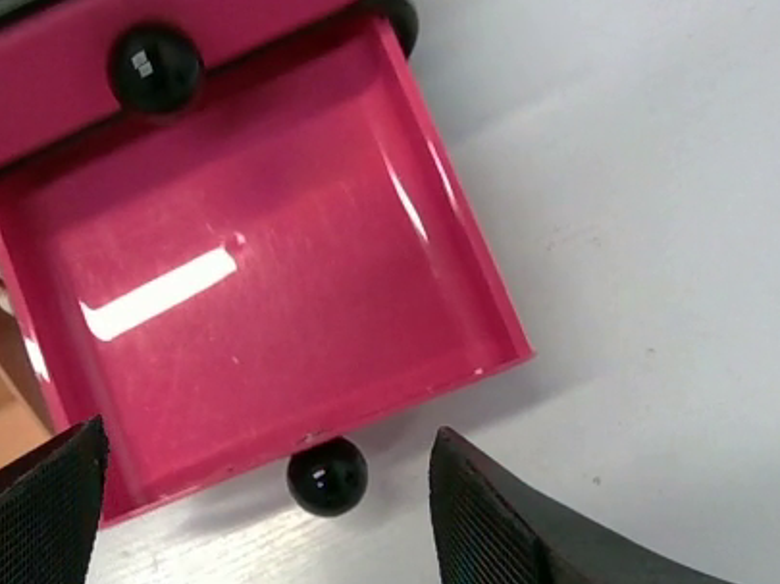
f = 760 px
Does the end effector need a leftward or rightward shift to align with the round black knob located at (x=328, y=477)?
right
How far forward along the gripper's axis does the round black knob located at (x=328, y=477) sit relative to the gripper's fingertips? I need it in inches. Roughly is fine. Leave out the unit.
2
